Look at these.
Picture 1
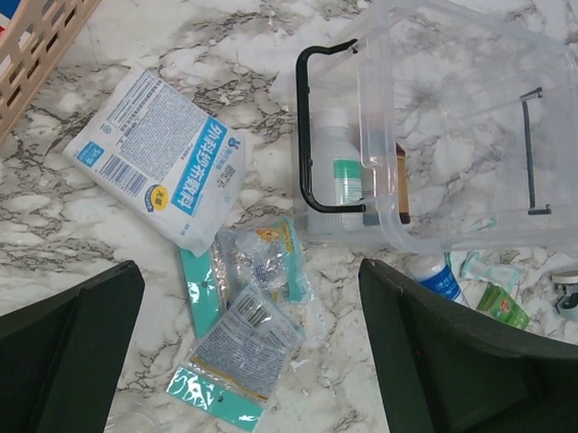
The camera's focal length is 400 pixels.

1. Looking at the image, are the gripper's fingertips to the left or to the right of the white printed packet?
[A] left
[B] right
B
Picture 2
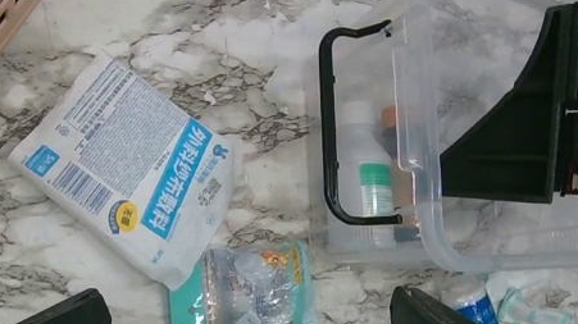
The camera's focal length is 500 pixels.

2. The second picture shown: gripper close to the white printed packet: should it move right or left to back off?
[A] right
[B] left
A
